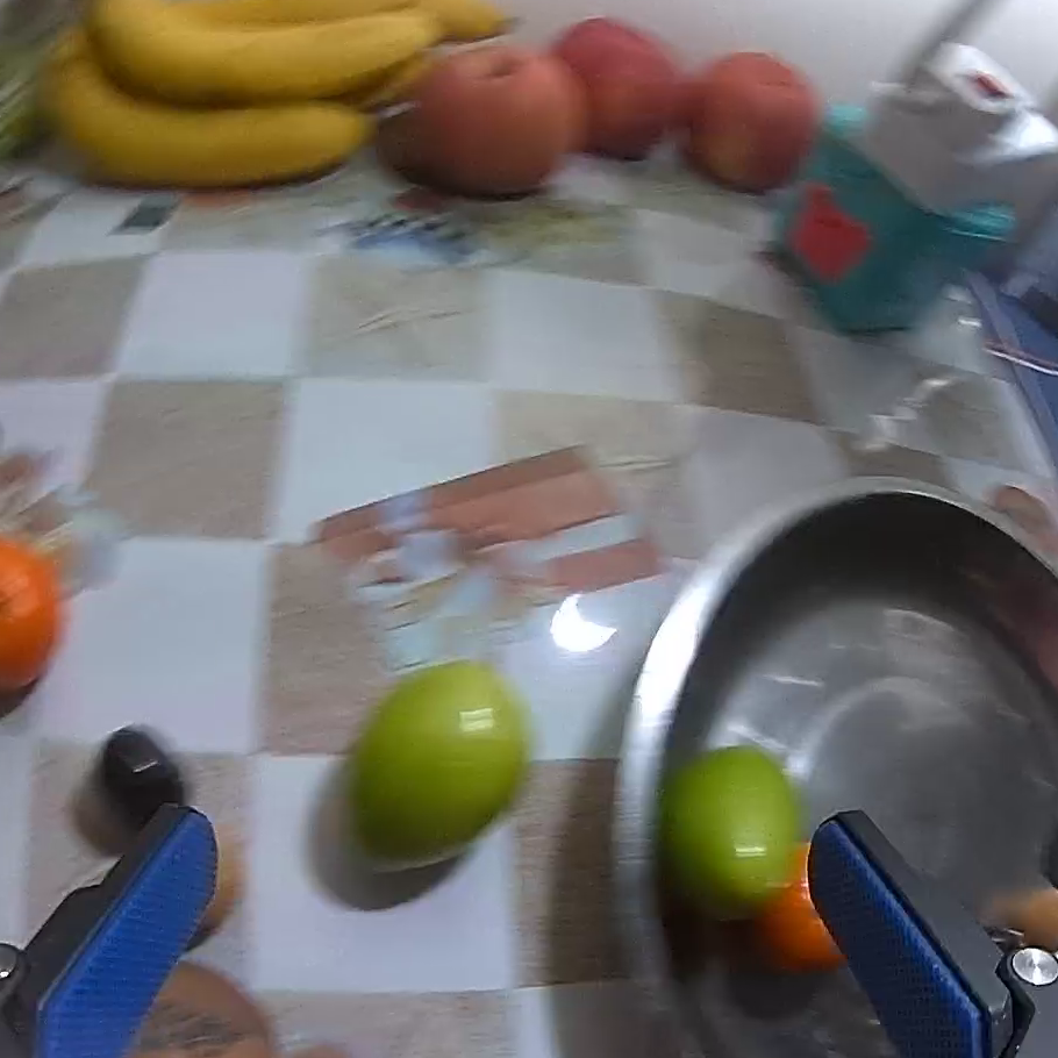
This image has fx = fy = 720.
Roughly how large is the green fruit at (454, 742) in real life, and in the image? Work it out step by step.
Actual size: about 4.9 cm
Opposite edges: (358, 839), (508, 689)
Apparent size = sqrt((508 - 358)^2 + (839 - 689)^2) = 212 px
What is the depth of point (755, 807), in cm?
15.0
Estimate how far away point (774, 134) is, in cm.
28.3
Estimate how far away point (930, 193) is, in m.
0.199
